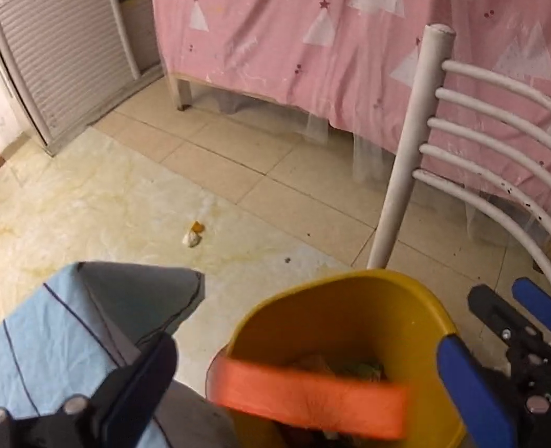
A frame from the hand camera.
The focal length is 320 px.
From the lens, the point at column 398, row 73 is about 35.5 in away.
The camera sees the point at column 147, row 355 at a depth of 3.6 in.
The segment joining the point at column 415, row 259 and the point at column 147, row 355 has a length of 43.3 in.
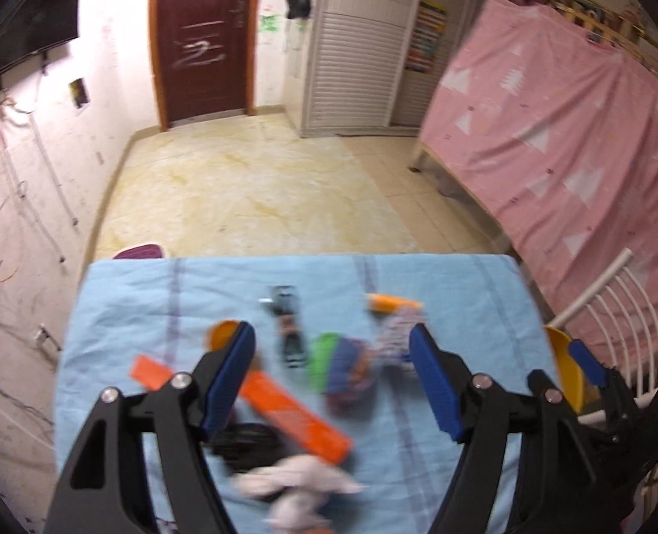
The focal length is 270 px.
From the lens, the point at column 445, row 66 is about 68.1 in away.
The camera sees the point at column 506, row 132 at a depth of 42.2 in.
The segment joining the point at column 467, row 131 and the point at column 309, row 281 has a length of 60.7 in.
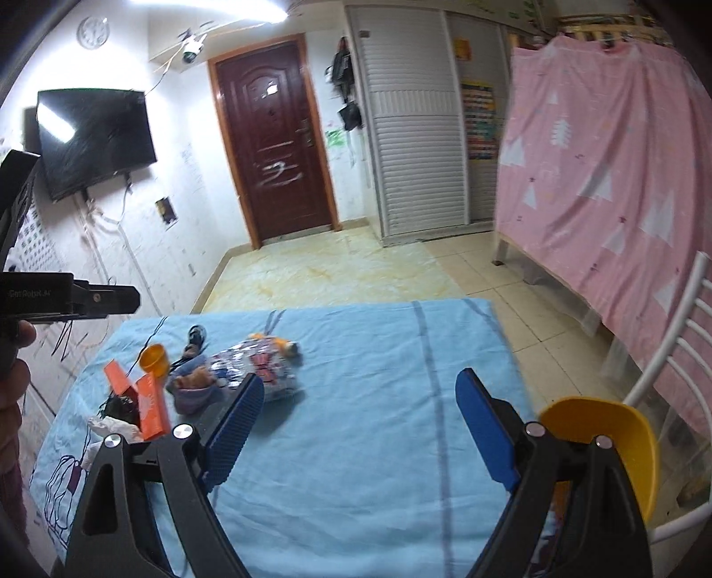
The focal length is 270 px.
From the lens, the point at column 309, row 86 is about 70.8 in away.
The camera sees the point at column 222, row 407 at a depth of 3.3 in.
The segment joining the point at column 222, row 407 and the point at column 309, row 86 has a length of 102.5 in.
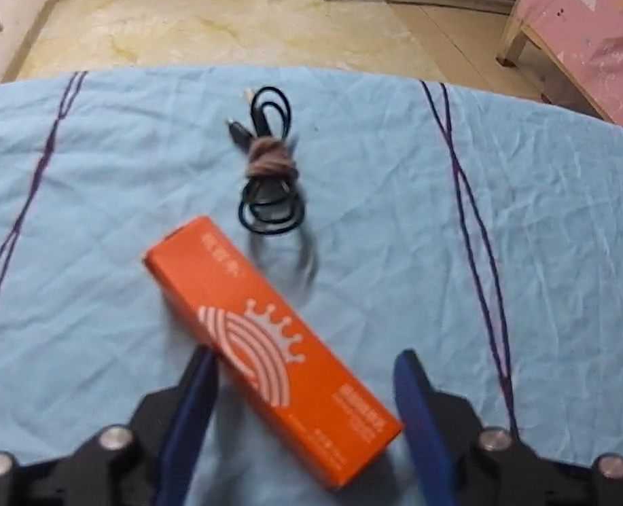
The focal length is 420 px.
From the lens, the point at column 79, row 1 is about 69.4 in away.
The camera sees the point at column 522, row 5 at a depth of 54.1 in.
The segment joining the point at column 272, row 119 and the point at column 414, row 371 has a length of 5.4 in.
